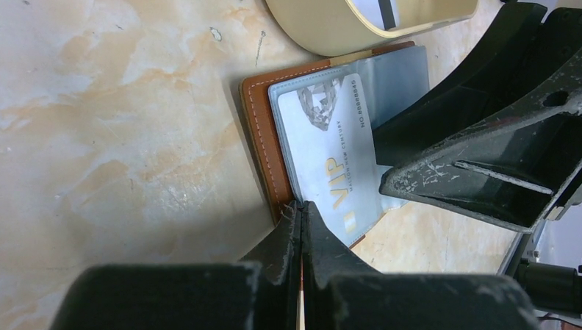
- the spot at (x=395, y=237)-to-spot at (x=550, y=287) depth gap: 165mm
- the spot at (x=6, y=151) z-depth: 87mm
- viewer distance to the spot at (x=433, y=31): 275mm
- the spot at (x=433, y=31) distance from the spot at (x=395, y=237): 185mm
- 3D distance between the spot at (x=146, y=183) and the spot at (x=6, y=151): 37mm
